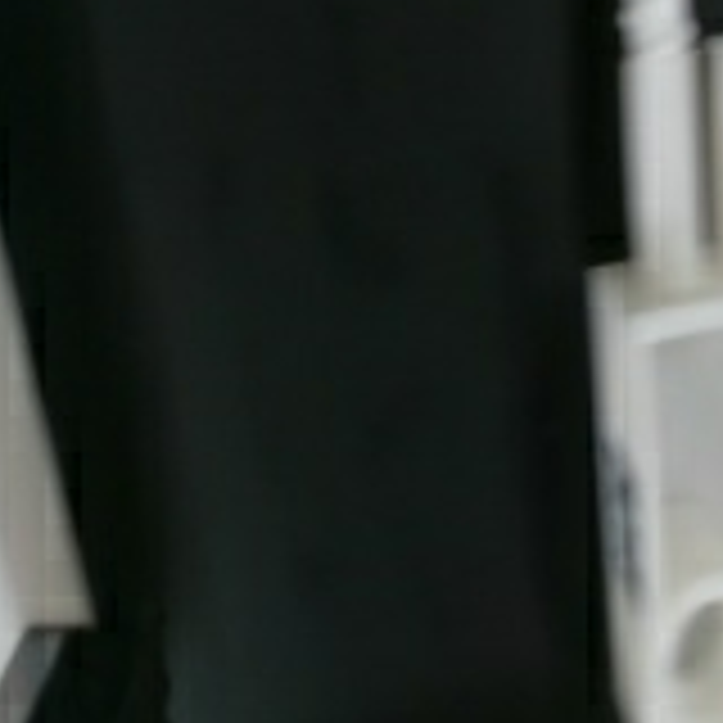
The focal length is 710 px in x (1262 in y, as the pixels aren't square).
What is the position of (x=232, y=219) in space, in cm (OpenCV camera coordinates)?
(-3.4, -2.1, 19.2)

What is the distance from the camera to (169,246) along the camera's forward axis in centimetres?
19.5

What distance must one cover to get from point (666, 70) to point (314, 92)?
0.290 ft

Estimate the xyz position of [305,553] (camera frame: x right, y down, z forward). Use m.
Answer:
(-0.016, 0.031, 0.207)

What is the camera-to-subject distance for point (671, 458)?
19.2cm

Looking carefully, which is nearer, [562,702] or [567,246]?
[567,246]

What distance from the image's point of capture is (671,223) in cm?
17.5

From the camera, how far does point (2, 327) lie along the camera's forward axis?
0.658 feet

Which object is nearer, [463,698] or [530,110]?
[530,110]

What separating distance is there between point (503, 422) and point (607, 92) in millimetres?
57

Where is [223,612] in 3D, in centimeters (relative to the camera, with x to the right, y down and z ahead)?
(-3.9, 4.1, 21.2)

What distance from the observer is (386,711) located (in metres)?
0.213

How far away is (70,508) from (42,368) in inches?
0.93

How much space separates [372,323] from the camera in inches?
7.63

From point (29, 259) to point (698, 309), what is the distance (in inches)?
6.87

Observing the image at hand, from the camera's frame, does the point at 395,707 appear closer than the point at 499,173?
No

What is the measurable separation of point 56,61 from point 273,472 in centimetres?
8.2

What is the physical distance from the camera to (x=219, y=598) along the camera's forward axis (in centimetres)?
21.1

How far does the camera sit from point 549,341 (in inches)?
7.50

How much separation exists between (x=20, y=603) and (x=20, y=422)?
30 millimetres

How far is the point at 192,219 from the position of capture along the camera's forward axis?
0.633ft
